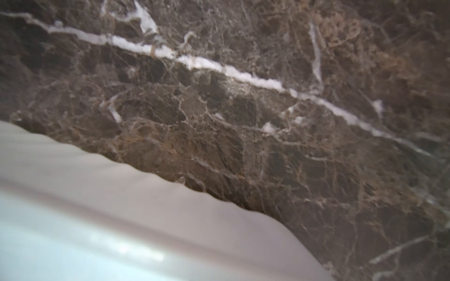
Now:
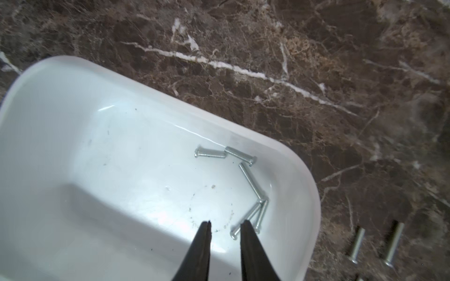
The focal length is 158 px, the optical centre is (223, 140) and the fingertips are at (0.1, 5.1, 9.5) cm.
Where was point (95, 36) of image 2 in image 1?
out of view
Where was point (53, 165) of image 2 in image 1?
out of view
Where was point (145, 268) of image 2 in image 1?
out of view
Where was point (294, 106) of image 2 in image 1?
[331, 141]
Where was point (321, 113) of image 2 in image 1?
[375, 152]
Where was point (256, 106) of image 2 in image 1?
[266, 141]
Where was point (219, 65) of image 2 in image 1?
[197, 63]
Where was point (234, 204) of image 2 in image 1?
out of view
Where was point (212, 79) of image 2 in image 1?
[186, 90]
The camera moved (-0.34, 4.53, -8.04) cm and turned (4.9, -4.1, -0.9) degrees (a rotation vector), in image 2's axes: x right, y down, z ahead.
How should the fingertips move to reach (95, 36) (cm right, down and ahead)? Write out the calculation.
Same point in image 1: out of view, so can't triangulate
Depth ~ 18.7 cm
Right of the camera ~ -15.2 cm
Down from the camera ~ -11.6 cm
Offset = (right, down, depth) - fingertips = (-15.2, -11.6, 18.7) - (0.1, 5.1, 9.5) = (-15.3, -16.7, 9.2) cm
If I closed now, would that point be between the fingertips? no
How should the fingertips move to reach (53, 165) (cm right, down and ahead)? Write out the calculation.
Same point in image 1: out of view, so can't triangulate
Depth ~ 15.9 cm
Right of the camera ~ -17.2 cm
Down from the camera ~ 2.3 cm
Offset = (right, down, depth) - fingertips = (-17.2, 2.3, 15.9) - (0.1, 5.1, 9.5) = (-17.3, -2.8, 6.4) cm
If I closed now, would that point be between the fingertips? no
